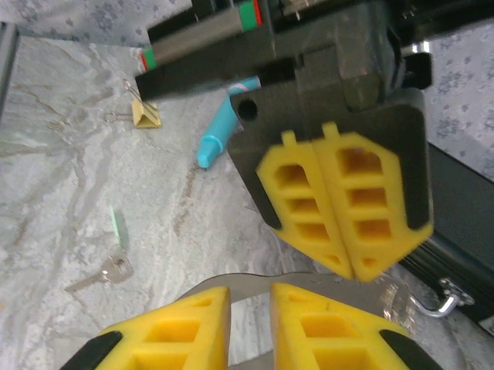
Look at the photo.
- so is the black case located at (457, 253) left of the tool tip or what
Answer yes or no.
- no
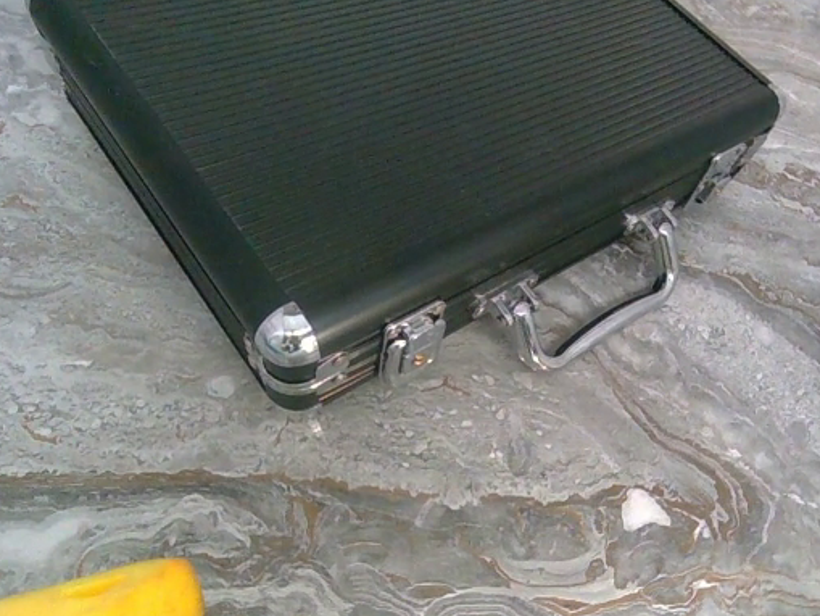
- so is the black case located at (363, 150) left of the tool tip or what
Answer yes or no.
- yes
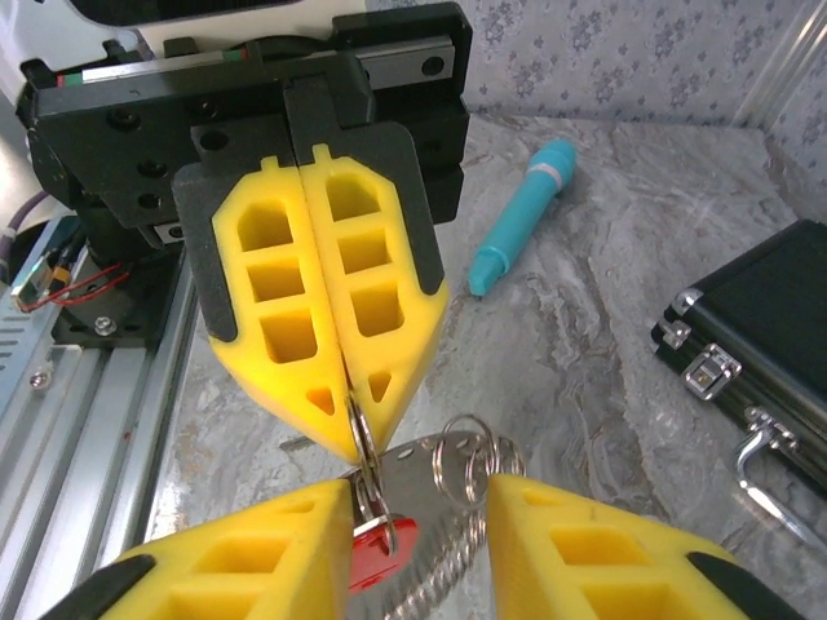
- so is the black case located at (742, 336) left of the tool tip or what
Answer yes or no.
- no
